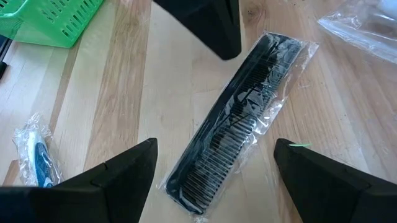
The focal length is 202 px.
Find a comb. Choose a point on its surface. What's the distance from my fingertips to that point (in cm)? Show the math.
Where the fingertips would meet: pixel (218, 147), depth: about 10.9 cm
Comb: pixel (239, 121), depth: about 12.5 cm
Forward = object depth - fingertip depth = 12.5 - 10.9 = 1.6 cm
Right of the fingertips: about 1.4 cm
Down from the fingertips: about -1.3 cm
Straight-line distance = sqrt(forward^2 + right^2 + down^2) = sqrt(1.6^2 + 1.4^2 + (-1.3)^2) = 2.5 cm
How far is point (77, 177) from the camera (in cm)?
6.4
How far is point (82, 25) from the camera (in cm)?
22.9
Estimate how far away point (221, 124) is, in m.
0.128
